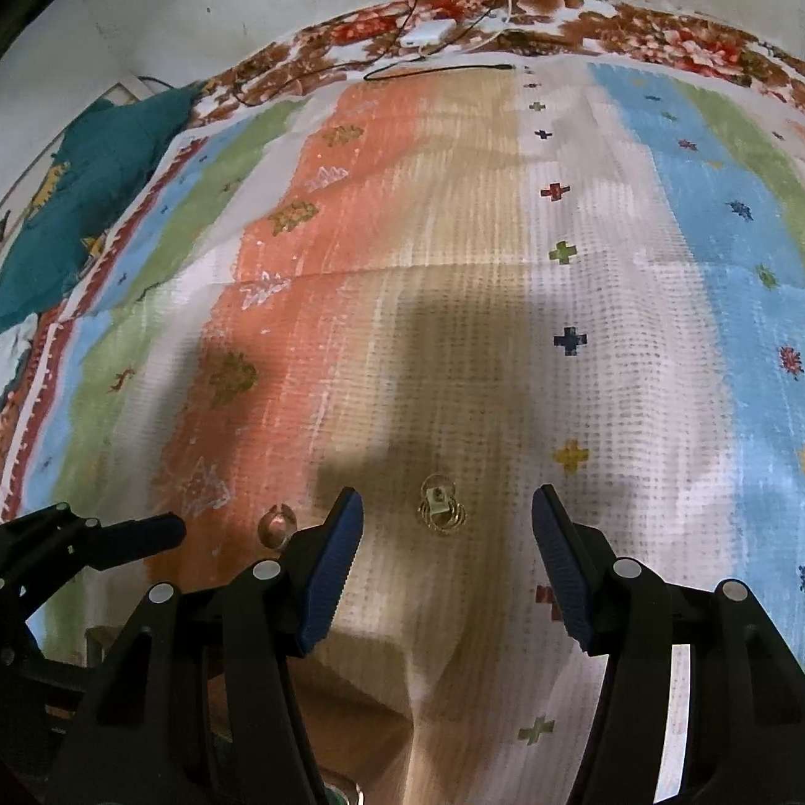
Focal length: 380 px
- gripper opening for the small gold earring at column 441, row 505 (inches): 0.7
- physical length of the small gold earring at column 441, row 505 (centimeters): 2.6
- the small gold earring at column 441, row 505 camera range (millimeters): 157
